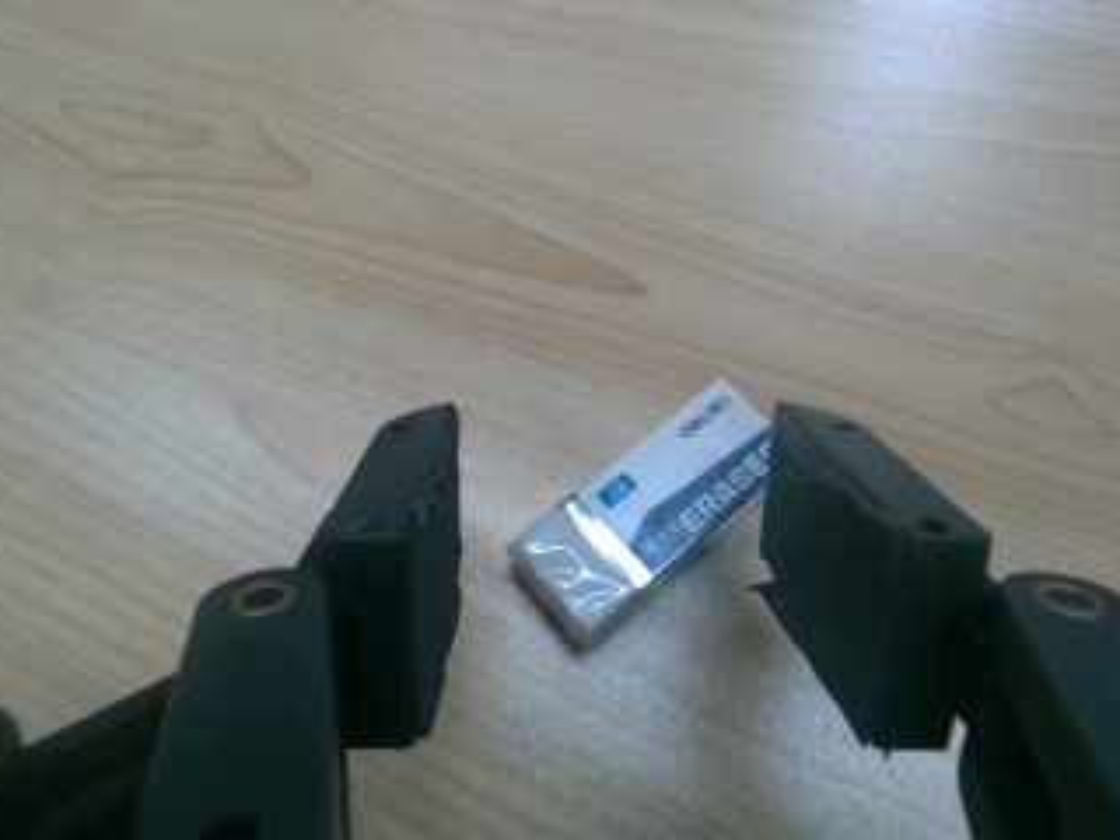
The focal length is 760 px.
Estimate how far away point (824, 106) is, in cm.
16.5
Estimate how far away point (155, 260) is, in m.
0.145
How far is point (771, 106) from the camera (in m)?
0.165
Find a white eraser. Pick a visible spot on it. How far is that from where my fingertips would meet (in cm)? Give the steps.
Where the fingertips would meet: pixel (608, 463), depth ≈ 11.2 cm
White eraser: pixel (649, 526), depth ≈ 11.0 cm
Forward = object depth - fingertip depth = 11.0 - 11.2 = -0.2 cm
Right of the fingertips ≈ 0.6 cm
Down from the fingertips ≈ 0.9 cm
Distance = sqrt(forward^2 + right^2 + down^2) = sqrt((-0.2)^2 + 0.6^2 + 0.9^2) = 1.1 cm
